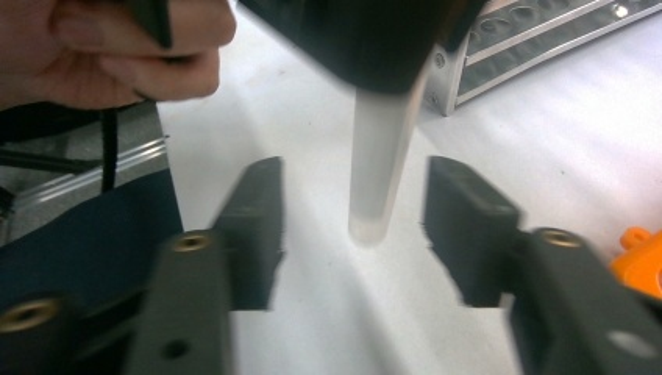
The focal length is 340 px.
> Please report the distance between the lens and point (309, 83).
271 mm
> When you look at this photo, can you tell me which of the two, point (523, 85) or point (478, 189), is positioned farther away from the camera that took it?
point (523, 85)
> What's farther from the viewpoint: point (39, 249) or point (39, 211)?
point (39, 211)
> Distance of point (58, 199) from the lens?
1108 mm
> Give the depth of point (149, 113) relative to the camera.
1231 mm
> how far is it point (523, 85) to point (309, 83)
157 mm
